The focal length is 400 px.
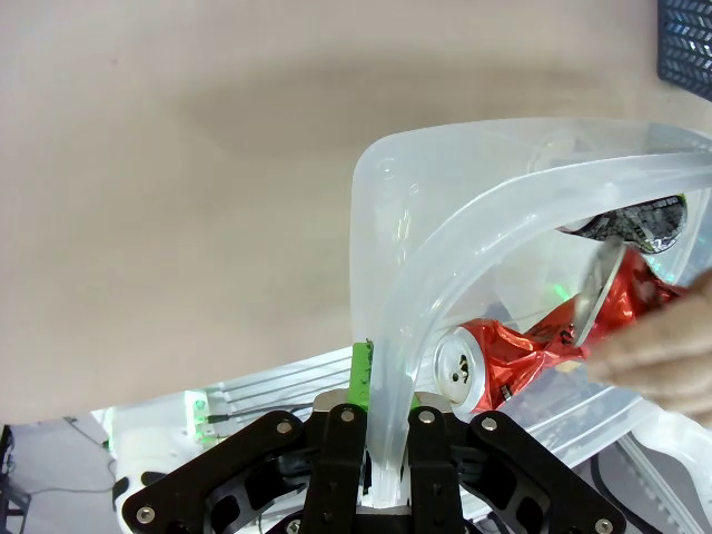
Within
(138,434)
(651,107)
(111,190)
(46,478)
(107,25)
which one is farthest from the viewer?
(46,478)

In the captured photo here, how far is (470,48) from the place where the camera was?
30.5cm

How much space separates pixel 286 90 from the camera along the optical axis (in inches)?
11.18

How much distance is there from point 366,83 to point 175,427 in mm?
503

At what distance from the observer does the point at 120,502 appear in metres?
0.398

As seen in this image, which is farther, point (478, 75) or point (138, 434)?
point (138, 434)

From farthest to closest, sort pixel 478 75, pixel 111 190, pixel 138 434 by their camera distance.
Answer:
pixel 138 434, pixel 478 75, pixel 111 190

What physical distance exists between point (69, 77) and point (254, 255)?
22.1cm

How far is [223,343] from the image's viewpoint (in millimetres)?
393

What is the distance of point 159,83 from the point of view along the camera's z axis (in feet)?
0.815

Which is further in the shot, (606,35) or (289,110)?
(606,35)

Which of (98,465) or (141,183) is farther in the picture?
(98,465)

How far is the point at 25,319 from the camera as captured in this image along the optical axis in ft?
0.989

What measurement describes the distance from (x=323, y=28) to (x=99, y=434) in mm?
1921

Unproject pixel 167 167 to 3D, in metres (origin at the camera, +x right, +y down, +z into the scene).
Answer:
(-0.147, -0.082, 0.285)

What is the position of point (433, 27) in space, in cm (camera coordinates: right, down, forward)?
(6.4, -20.3, 28.7)

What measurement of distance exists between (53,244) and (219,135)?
0.176 meters

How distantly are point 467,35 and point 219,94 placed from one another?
0.698 feet

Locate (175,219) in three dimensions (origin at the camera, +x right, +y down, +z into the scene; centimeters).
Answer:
(-14.9, -4.4, 30.9)

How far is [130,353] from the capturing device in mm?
364

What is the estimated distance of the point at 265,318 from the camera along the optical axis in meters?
0.394

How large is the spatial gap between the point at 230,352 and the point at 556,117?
425 millimetres

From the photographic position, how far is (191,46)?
9.51 inches
